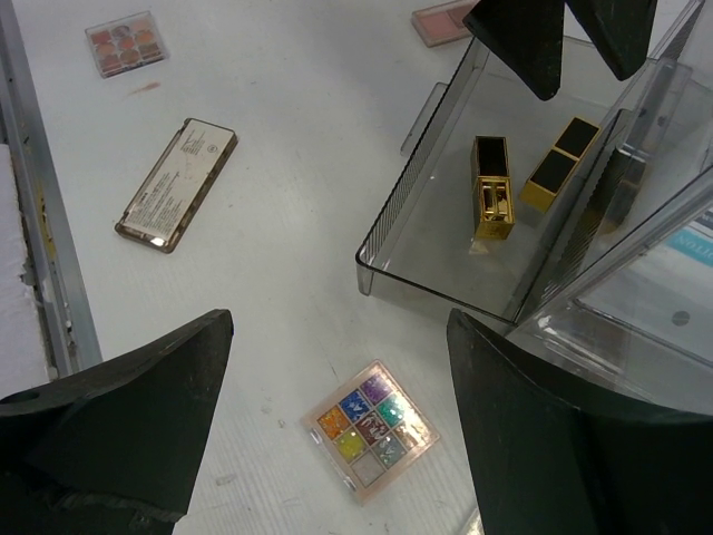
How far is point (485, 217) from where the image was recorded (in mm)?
292

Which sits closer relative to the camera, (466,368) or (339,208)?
(466,368)

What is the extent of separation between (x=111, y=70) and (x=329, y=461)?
433 millimetres

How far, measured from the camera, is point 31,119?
1.395ft

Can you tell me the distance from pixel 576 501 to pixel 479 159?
0.275 metres

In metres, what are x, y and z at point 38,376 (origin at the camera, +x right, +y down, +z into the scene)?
(-0.236, 0.076, 0.320)

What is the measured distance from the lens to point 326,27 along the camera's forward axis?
470mm

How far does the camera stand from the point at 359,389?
1.043 ft

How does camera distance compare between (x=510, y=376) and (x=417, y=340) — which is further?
(x=417, y=340)

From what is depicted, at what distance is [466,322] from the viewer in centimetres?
13.0

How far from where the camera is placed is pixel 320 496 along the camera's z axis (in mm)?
292

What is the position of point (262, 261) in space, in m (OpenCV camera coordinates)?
(-0.078, -0.011, 0.360)

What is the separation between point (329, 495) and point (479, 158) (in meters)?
0.255

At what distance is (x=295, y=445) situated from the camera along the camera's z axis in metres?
0.305

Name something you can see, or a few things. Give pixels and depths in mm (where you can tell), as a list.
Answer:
- drawer (379,223)
- colourful palette (370,428): 306 mm

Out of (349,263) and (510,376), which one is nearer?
(510,376)

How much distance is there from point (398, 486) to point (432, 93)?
0.356m

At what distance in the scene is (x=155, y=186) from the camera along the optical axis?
37.6 centimetres
